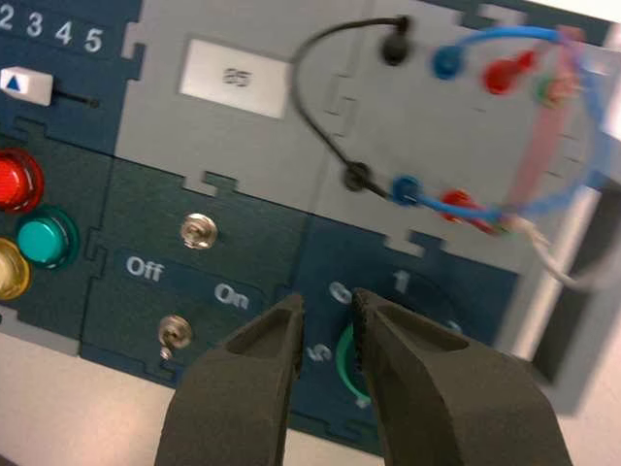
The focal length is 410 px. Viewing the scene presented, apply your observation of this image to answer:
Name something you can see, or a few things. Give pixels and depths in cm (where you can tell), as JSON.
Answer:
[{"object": "top switch", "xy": [199, 230], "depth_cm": 19.7}, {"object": "wires", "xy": [540, 151]}, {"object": "white label plate", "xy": [237, 79], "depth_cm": 18.6}]

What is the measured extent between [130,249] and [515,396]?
0.599ft

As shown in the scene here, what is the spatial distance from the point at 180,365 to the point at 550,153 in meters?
0.20

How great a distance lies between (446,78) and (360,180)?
56 millimetres

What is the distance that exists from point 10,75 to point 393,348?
0.657ft

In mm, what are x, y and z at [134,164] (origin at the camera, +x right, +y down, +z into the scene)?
(-85, -33, 197)

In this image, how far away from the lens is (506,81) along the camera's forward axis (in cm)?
17.1

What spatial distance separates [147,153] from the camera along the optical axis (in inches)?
7.69

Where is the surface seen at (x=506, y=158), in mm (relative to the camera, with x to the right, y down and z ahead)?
(85, -32, 179)

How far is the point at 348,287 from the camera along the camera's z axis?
0.640 feet

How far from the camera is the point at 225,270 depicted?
20.0cm

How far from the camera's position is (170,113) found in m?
0.19

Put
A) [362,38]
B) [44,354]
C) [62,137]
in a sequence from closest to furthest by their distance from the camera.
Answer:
[362,38] → [62,137] → [44,354]

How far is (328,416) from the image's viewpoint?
0.21 meters

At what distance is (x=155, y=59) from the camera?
0.618ft

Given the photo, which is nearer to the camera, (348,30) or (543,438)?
(543,438)

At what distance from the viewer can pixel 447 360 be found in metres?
0.08
